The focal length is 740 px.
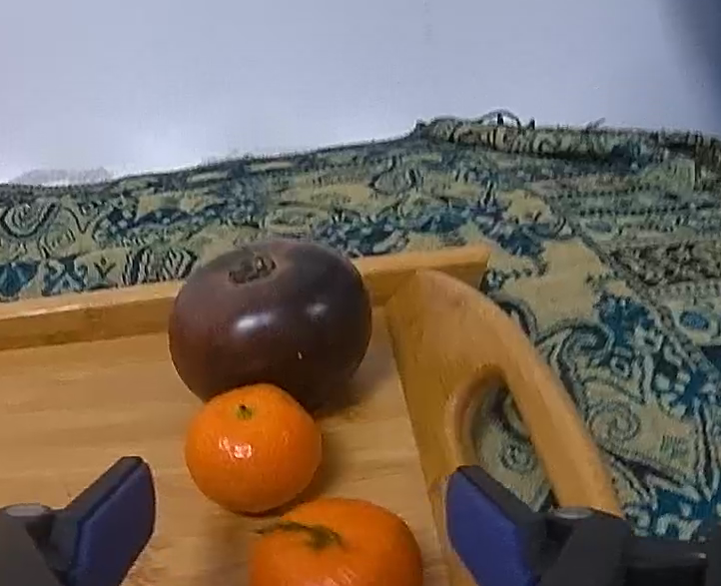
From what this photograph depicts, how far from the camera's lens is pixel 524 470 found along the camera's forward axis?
0.22 meters

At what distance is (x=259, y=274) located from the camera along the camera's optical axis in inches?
9.00

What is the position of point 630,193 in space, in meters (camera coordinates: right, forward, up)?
(0.163, 0.424, 0.059)

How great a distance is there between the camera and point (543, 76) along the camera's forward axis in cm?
63.9

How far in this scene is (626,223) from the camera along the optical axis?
1.256 feet

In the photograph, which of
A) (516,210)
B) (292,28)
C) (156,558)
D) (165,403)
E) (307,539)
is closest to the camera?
(307,539)

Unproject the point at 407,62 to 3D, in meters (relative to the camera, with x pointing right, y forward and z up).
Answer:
(0.042, 0.620, 0.198)

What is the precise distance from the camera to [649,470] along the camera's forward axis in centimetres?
21.2

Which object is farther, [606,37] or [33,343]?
[606,37]

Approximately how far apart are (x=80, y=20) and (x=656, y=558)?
616mm

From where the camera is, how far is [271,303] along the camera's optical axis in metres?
0.22

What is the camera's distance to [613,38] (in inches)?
24.70

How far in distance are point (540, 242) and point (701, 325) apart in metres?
0.10

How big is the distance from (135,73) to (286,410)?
0.49 m

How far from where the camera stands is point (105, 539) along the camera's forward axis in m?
0.10

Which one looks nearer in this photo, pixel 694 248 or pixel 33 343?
pixel 33 343

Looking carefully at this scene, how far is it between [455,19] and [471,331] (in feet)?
1.49
